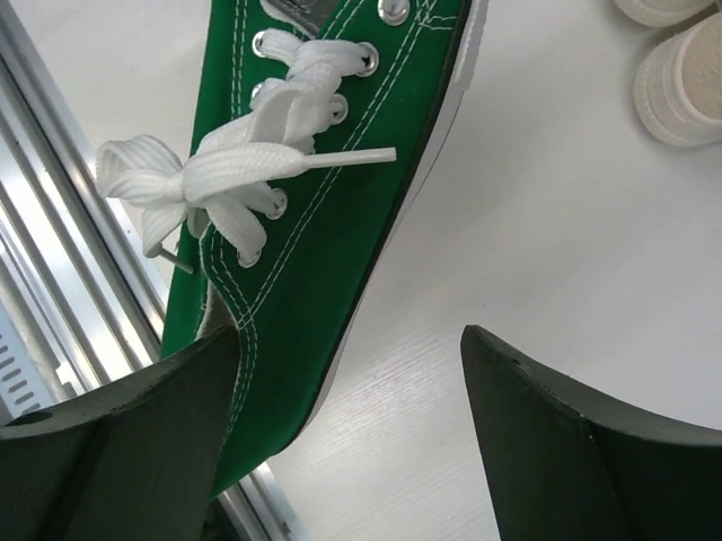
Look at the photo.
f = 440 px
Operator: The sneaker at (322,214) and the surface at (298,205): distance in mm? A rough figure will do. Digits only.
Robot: 9
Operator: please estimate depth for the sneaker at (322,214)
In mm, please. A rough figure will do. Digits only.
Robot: 142
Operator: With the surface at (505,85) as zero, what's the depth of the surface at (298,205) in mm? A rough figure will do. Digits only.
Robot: -211
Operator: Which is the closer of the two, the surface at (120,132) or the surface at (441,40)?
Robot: surface at (441,40)
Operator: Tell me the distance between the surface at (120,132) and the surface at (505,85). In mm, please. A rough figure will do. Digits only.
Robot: 317
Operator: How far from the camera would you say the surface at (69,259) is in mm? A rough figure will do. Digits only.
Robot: 365
